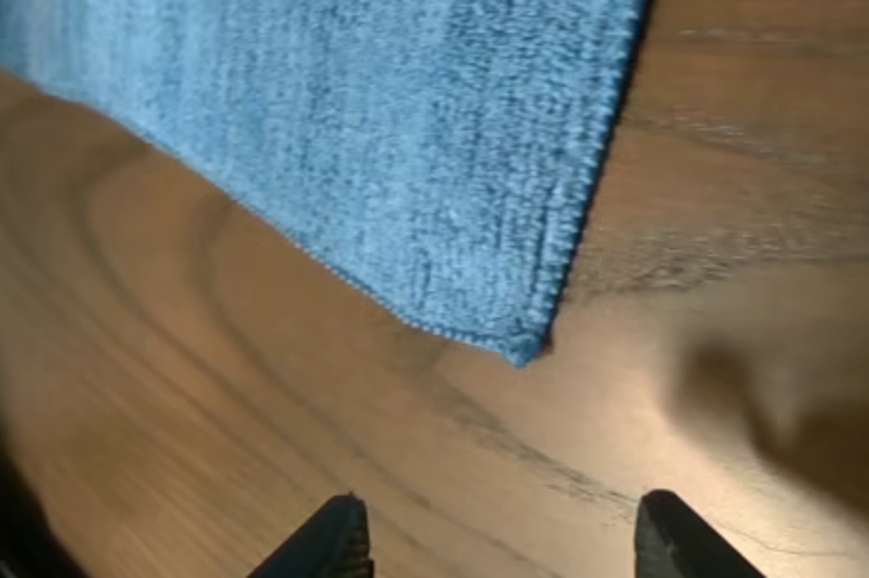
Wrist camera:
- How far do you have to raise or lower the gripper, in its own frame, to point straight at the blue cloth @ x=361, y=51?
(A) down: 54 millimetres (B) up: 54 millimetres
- B
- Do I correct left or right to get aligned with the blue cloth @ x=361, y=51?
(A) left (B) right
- A
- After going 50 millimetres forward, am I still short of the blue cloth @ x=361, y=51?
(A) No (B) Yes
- B
